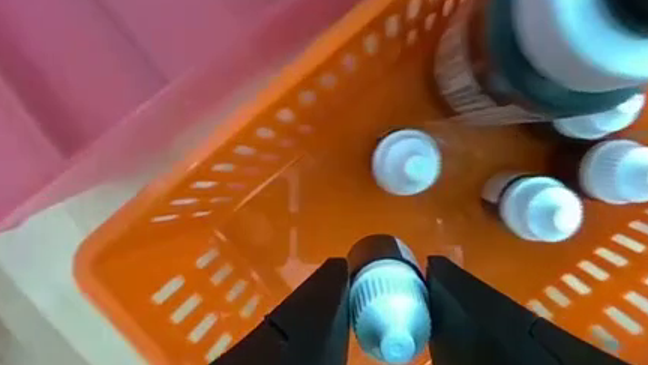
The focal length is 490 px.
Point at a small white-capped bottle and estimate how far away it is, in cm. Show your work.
Location: (537, 205)
Endpoints: (528, 239), (535, 176)
Apparent size = sqrt((535 - 528)**2 + (239 - 176)**2) = 63 px
Physical size ~ 1.7 cm
Distance from the camera = focal length * physical size / apparent size = 490 * 1.7 / 63 = 13.2 cm
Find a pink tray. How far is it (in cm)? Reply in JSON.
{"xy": [68, 39], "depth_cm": 16.4}
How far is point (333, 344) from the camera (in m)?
0.076
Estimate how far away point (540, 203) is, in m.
0.127
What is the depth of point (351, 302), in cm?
9.2
